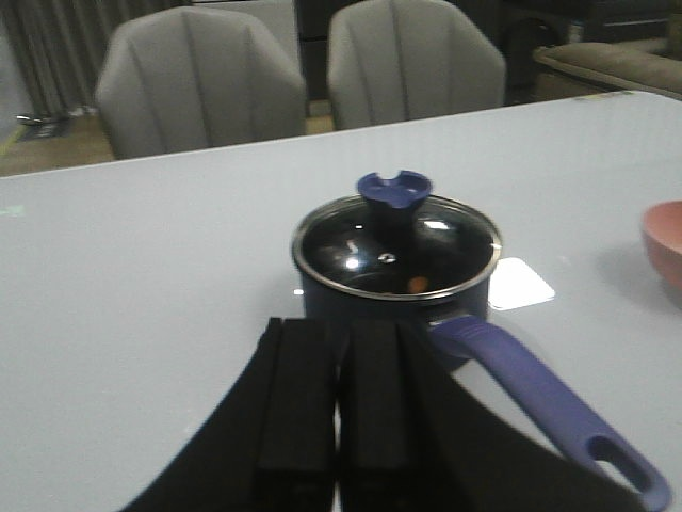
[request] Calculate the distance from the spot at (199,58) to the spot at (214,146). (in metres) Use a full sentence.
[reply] The direct distance between the spot at (199,58) and the spot at (214,146) works out to 0.216 metres.
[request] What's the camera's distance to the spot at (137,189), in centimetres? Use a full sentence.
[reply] The spot at (137,189) lies at roughly 75.8 centimetres from the camera.
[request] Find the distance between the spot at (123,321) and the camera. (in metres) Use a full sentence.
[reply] Seen from the camera, the spot at (123,321) lies at a depth of 0.495 metres.
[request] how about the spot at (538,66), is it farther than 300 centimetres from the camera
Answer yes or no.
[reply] No
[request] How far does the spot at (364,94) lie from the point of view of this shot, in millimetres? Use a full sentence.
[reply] The camera sees the spot at (364,94) at a depth of 1339 millimetres.
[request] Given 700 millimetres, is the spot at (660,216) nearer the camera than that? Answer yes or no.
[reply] Yes
